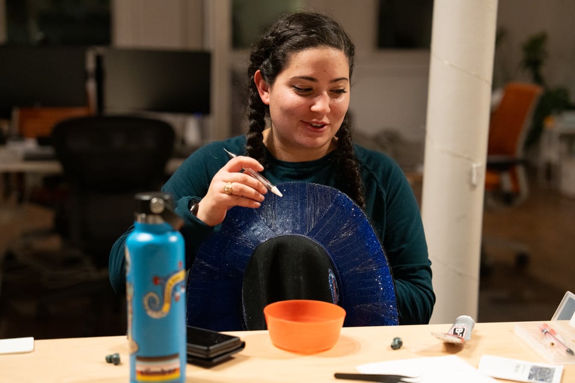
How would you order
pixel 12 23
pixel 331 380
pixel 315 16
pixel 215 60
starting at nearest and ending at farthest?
pixel 331 380, pixel 315 16, pixel 215 60, pixel 12 23

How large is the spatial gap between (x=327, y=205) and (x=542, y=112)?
6.57 metres

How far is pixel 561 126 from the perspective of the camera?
680 centimetres

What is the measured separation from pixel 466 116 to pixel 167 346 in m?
1.38

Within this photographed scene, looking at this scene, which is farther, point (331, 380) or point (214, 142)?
point (214, 142)

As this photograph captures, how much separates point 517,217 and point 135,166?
3.62 meters

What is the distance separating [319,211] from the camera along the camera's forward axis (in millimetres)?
1372

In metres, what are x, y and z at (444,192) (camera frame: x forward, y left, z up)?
(2.07, -0.46, 0.00)

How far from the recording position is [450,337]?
1.11m

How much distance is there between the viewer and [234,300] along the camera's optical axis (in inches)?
54.2

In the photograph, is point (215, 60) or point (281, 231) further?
point (215, 60)

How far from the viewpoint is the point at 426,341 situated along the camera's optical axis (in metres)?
1.14

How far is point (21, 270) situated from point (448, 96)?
10.0 ft

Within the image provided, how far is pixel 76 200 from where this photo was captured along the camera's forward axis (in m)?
3.22

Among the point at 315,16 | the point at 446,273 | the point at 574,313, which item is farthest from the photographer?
the point at 446,273

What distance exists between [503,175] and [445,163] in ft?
8.25

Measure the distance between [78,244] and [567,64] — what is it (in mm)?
6165

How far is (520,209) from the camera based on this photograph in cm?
604

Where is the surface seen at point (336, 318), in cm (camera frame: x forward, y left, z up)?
(110, -8, -20)

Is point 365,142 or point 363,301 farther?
point 365,142

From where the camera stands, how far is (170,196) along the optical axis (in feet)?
2.81

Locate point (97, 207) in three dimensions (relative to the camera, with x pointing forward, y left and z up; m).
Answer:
(3.22, 0.86, -0.07)

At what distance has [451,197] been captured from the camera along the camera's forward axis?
6.77 ft
